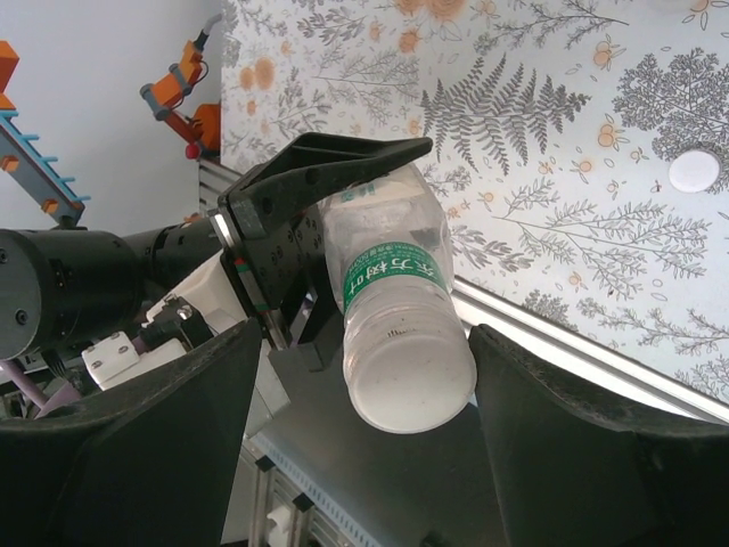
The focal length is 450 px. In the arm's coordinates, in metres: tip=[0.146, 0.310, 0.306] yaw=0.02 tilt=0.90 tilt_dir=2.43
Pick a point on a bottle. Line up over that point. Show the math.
Bottle: at (393, 274)
Where the gripper would land: (361, 329)
Gap right in the image ≈ -0.001 m
Gap up in the image ≈ 0.016 m
Image right, in the arm's axes = (cos(yaw), sin(yaw)) = (cos(0.02), sin(0.02)) = (1.000, 0.020)
Image up, in the arm's axes = (-sin(yaw), cos(yaw)) = (-0.020, 1.000)
Move = gap right * image right + gap up * image up = -0.001 * (1.000, 0.020) + 0.016 * (-0.020, 1.000) = (-0.001, 0.016) m
Goal = tip + move = (0.146, 0.310) + (-0.001, 0.016) = (0.145, 0.326) m
Distance to move = sqrt((-0.001)^2 + 0.016^2) = 0.016 m
Lined up already (within 0.02 m)? 0.016 < 0.02, so yes
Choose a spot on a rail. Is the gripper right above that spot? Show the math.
Rail: at (560, 347)
Where the gripper would land: (361, 329)
Gap right in the image ≈ -0.027 m (as if seen from straight overhead; perspective puts the point's pixel right of the landing spot)
Gap up in the image ≈ -0.127 m
Image right, in the arm's axes = (cos(yaw), sin(yaw)) = (cos(0.02), sin(0.02)) = (1.000, 0.020)
Image up, in the arm's axes = (-sin(yaw), cos(yaw)) = (-0.020, 1.000)
Move = gap right * image right + gap up * image up = -0.027 * (1.000, 0.020) + (-0.127) * (-0.020, 1.000) = (-0.024, -0.128) m
Goal = tip + move = (0.146, 0.310) + (-0.024, -0.128) = (0.122, 0.182) m
Distance to move = sqrt((-0.024)^2 + (-0.128)^2) = 0.130 m
Lined up (within 0.02 m)? 0.130 >= 0.02, so no
